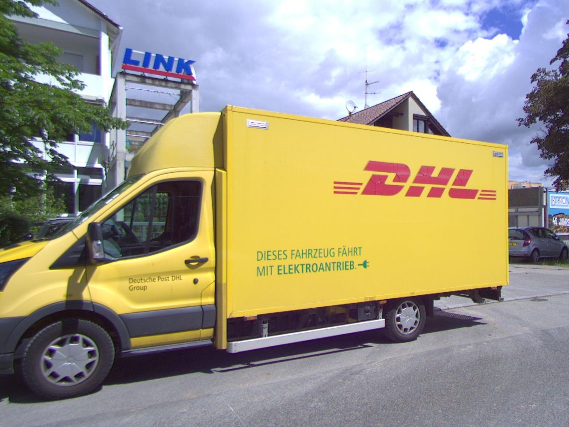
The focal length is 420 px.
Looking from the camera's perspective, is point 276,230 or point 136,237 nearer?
point 136,237

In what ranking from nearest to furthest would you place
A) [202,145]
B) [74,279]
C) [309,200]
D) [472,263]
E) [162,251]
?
1. [74,279]
2. [162,251]
3. [202,145]
4. [309,200]
5. [472,263]

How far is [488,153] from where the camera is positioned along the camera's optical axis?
625cm

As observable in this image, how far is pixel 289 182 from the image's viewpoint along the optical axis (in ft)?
15.8

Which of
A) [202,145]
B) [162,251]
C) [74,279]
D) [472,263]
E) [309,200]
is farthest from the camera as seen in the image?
[472,263]

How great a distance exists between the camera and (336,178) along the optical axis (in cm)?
505

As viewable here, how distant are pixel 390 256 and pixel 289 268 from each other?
1.47 metres

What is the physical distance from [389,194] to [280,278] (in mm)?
1823

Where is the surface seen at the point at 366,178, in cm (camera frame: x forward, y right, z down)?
(525, 104, -42)

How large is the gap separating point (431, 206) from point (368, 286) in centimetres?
149

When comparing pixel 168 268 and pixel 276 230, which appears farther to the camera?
pixel 276 230

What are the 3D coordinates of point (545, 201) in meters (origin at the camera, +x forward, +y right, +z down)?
(29.35, 19.31, -0.88)

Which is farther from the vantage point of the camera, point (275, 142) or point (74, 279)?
point (275, 142)

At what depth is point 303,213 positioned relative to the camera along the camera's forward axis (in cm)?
486

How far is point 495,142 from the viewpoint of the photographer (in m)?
6.29

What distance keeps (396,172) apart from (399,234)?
0.79 m

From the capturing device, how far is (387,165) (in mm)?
5388

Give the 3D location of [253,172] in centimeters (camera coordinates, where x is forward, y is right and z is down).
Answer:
(463, -33, -43)

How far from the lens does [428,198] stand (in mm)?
5673

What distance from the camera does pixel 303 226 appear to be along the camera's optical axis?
192 inches

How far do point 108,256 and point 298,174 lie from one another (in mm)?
2103

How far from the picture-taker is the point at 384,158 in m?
5.37

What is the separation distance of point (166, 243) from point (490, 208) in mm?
4770
